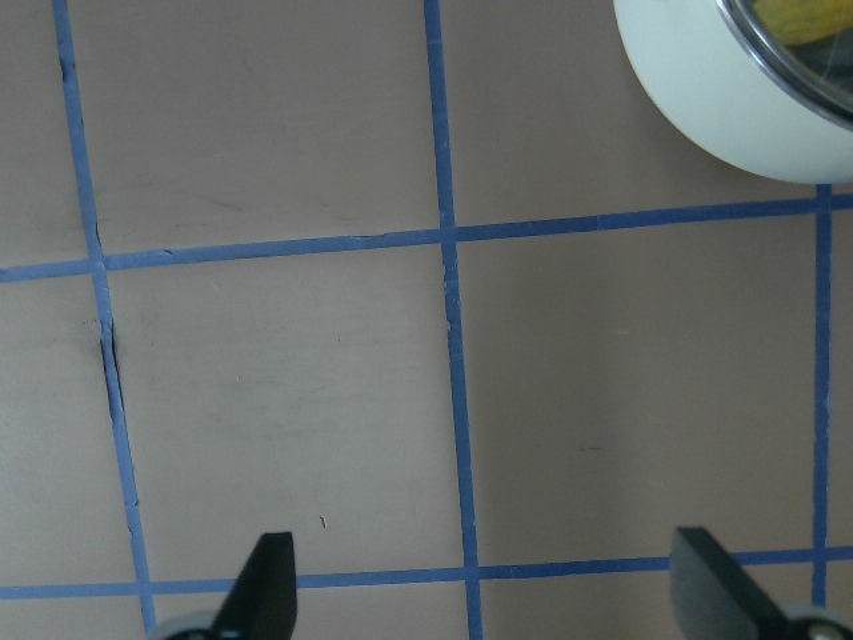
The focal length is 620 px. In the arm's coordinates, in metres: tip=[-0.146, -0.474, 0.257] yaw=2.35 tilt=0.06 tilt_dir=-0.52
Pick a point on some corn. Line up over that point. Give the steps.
Corn: at (792, 20)
Where the gripper would land: (471, 360)
Error right in the image ≈ 0.166 m
Error up in the image ≈ 0.191 m
Image right, in the arm's axes = (cos(yaw), sin(yaw)) = (cos(2.35), sin(2.35)) = (-0.703, 0.711)
Image up, in the arm's axes = (-sin(yaw), cos(yaw)) = (-0.711, -0.703)
Move = error right × image right + error up × image up = 0.166 × (-0.703, 0.711) + 0.191 × (-0.711, -0.703) = (-0.252, -0.016) m
New position = tip + move = (-0.146, -0.474) + (-0.252, -0.016) = (-0.398, -0.490) m
Length of the move = √((-0.252)² + (-0.016)²) = 0.253 m
Already lined up (within 0.02 m)? 0.253 ≥ 0.02, so no
